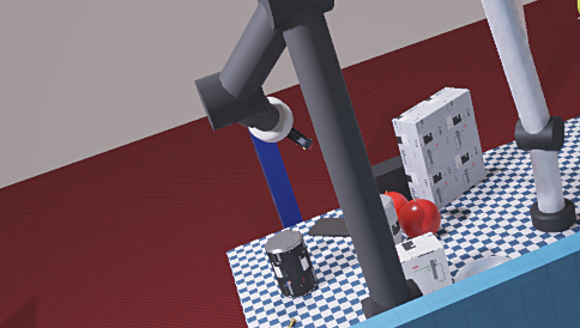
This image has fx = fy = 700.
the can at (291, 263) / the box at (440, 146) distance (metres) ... 0.4
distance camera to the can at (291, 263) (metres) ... 1.3
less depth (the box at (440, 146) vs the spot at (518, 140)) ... spot at (518, 140)
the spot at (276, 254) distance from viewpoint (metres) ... 1.3
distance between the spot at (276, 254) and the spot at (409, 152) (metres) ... 0.4
